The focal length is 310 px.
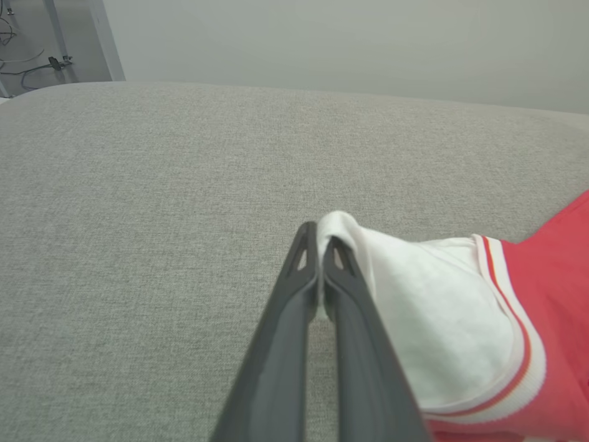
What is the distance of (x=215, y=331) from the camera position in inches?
6.55

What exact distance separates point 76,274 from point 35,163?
0.137 metres

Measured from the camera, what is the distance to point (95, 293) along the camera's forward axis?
17.6cm

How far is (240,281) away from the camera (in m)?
0.185

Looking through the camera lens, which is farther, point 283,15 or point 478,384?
point 283,15

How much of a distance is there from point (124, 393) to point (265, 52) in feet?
1.943

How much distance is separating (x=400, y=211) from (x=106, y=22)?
64.6cm

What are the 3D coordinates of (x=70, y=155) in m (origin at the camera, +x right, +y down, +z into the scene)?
(-0.190, -0.056, 0.260)

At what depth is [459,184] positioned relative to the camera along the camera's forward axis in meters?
0.256

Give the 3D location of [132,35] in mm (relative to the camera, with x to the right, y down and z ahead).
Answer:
(-306, -352, 565)

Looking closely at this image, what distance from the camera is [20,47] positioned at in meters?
1.425

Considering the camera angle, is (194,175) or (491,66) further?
(491,66)

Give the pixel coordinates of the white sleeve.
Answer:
(439,308)

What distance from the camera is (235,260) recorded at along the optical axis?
19.4cm

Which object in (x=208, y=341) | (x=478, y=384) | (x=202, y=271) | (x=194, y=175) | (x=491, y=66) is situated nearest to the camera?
(x=478, y=384)

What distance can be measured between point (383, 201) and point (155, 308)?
0.564 ft

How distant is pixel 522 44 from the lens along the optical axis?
538 millimetres

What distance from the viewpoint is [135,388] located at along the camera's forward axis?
148 mm
